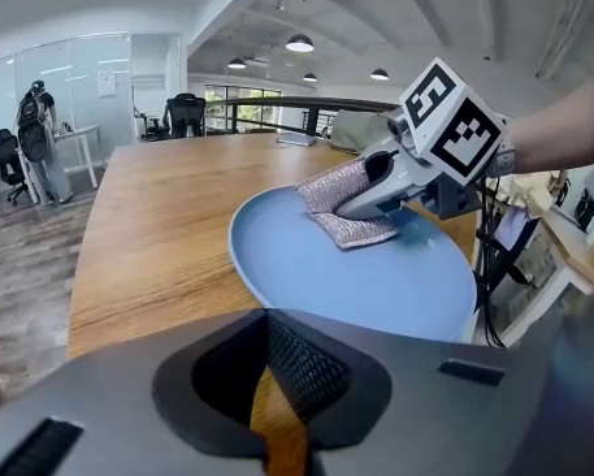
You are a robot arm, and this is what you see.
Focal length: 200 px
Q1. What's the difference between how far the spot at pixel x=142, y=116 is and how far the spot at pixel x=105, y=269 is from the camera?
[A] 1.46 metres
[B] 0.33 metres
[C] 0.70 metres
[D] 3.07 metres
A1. D

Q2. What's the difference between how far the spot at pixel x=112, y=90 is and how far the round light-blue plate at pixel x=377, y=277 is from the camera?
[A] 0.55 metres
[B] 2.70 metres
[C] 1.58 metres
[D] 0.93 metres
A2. C

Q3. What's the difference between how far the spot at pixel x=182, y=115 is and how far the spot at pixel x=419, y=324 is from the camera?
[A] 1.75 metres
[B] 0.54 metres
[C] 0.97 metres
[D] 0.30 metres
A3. A

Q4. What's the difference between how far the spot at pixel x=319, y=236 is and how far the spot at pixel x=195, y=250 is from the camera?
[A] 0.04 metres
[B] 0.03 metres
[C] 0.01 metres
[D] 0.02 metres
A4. A

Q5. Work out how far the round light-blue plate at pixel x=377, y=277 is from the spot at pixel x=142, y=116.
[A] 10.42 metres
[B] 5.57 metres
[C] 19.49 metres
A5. B

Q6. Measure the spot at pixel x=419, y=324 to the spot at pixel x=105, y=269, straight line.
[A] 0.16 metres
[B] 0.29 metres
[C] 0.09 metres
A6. B

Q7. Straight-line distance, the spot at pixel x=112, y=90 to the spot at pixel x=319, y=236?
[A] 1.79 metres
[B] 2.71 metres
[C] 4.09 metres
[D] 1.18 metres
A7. C

